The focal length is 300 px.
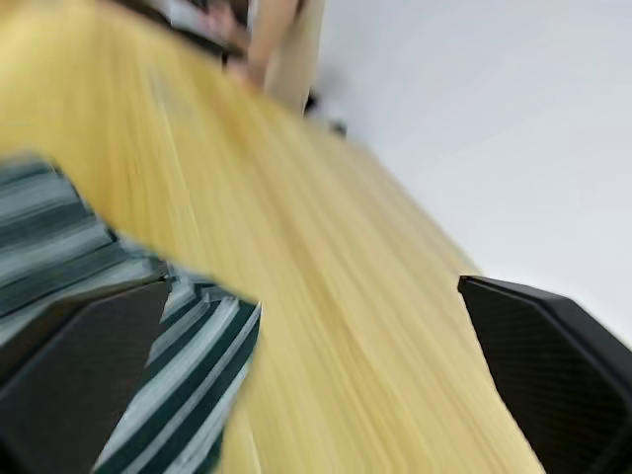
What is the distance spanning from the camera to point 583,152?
1.693ft

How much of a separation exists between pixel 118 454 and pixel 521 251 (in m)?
0.663

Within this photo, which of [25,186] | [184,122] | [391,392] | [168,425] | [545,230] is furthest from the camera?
[545,230]

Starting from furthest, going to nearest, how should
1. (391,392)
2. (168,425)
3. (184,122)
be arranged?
(184,122), (391,392), (168,425)

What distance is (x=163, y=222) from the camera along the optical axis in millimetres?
246

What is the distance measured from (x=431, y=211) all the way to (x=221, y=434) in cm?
68.8

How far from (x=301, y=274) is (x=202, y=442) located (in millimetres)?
177

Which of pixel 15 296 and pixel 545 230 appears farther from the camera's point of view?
pixel 545 230

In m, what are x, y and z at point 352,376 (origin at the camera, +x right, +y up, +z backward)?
(0.030, -0.100, -0.248)

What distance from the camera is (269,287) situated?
26.3 centimetres

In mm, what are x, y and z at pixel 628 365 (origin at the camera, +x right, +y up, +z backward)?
(51, -18, -48)

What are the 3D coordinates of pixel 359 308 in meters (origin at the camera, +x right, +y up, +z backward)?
(0.047, -0.058, -0.324)

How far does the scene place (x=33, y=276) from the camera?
0.162 m

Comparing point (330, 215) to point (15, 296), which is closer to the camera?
point (15, 296)

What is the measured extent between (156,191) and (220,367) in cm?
17.4

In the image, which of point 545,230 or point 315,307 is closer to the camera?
point 315,307

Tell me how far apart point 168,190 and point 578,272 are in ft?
2.083

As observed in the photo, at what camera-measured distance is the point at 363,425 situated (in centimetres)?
22.0

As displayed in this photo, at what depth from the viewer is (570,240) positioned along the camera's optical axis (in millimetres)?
522

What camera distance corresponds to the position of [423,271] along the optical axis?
492mm

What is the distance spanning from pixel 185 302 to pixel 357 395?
0.149 metres

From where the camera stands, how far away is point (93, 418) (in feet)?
0.213

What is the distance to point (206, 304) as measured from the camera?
0.693ft
